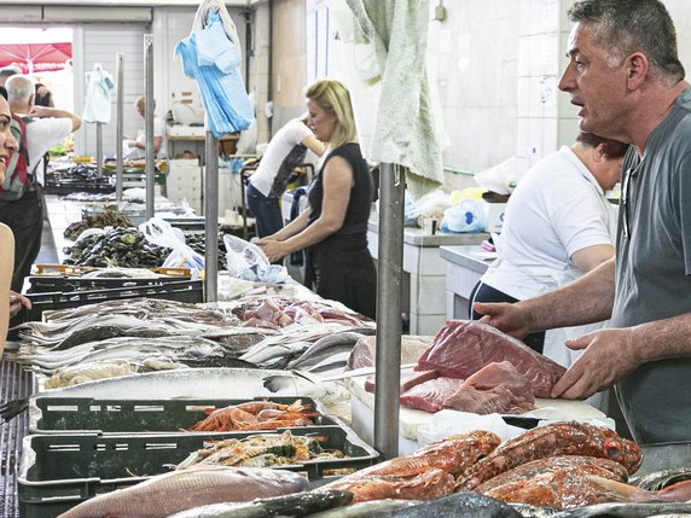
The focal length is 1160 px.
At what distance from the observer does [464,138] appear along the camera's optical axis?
10.1m

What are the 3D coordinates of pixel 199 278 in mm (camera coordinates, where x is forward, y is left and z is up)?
(5886, 745, -99)

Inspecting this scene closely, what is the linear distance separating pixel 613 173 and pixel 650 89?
1630 mm

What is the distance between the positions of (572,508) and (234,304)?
138 inches

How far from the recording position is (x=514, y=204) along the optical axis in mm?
4654

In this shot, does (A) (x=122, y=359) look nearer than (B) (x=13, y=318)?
Yes

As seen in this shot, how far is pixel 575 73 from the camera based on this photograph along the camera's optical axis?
9.80 ft

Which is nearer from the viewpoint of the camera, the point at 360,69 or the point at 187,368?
the point at 360,69

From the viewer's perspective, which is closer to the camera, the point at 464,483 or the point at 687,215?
the point at 464,483

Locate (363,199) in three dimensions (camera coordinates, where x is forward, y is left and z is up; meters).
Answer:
(6.36, -0.09, 0.32)

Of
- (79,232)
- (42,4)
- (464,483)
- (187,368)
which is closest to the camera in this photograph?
(464,483)

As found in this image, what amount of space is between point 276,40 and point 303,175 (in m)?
5.18

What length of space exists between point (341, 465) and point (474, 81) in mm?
7517

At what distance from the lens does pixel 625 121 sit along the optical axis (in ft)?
9.74

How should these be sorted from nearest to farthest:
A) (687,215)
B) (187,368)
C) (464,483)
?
(464,483), (687,215), (187,368)

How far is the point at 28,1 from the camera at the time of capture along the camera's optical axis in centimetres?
1732

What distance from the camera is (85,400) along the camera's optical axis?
3.10 metres

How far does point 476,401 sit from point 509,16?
6.61 metres

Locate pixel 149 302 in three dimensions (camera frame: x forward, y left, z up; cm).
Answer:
(517, 88, -20)

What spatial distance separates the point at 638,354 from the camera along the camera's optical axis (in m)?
2.73

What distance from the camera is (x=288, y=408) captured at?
3192 millimetres

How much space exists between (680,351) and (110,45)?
17.0 metres

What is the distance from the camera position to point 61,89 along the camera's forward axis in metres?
27.9
